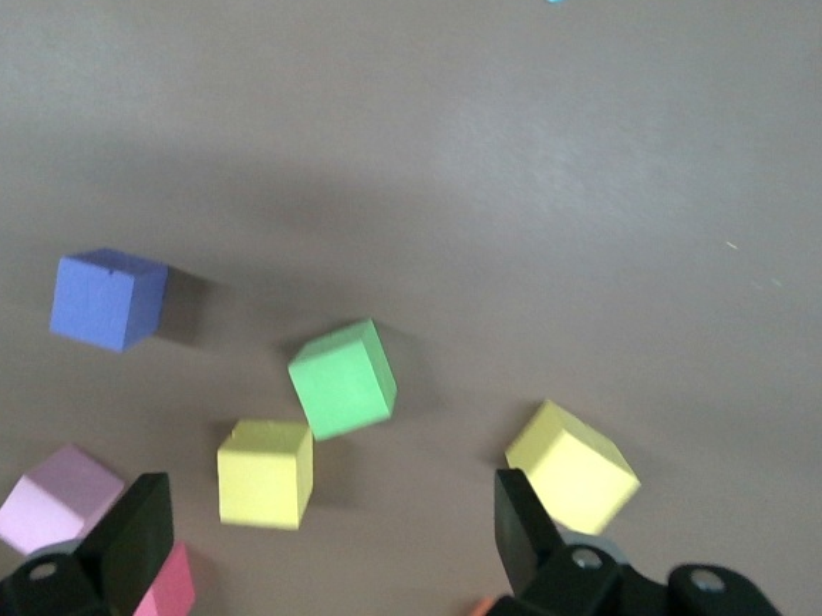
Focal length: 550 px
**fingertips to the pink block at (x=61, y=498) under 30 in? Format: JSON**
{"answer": true}

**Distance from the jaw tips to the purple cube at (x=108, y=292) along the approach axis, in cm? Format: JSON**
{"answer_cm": 24.0}

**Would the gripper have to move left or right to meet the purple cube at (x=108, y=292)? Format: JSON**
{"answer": "left"}

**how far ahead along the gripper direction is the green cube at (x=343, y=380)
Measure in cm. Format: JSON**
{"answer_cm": 22.4}

